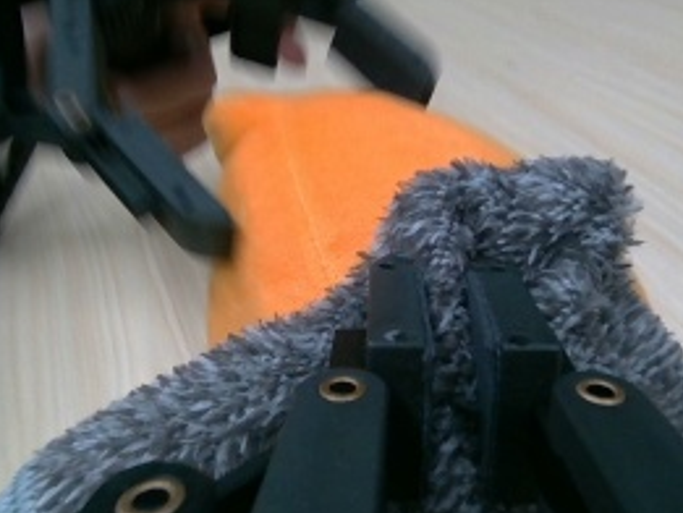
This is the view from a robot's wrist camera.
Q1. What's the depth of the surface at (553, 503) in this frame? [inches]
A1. roughly 2.6 in

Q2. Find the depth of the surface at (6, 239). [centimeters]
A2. roughly 33.7 cm

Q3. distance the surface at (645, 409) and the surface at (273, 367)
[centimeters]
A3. roughly 5.2 cm

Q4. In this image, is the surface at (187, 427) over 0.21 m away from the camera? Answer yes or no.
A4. no

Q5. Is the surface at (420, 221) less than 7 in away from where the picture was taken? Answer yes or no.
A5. yes

